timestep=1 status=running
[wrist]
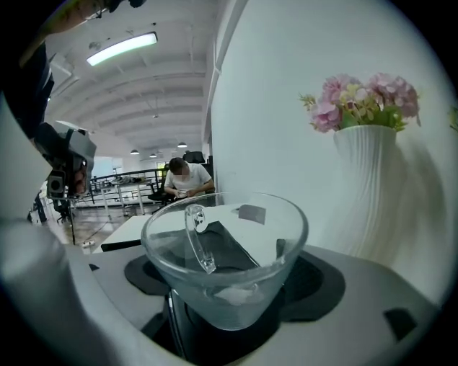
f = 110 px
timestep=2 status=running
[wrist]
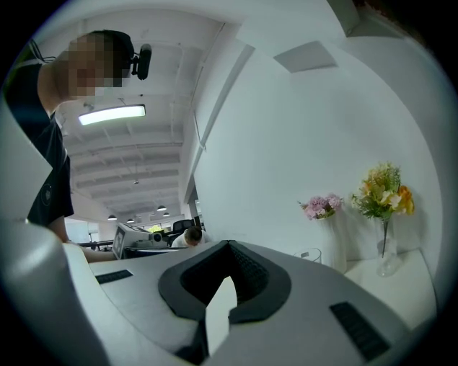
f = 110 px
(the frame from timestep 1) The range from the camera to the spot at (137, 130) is 358.9cm.
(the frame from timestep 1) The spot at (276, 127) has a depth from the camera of 24.3cm.
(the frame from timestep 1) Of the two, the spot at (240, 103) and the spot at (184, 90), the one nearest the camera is the spot at (240, 103).
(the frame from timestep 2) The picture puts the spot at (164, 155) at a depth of 346.9cm.
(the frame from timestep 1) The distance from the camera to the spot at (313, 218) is 15.1cm.
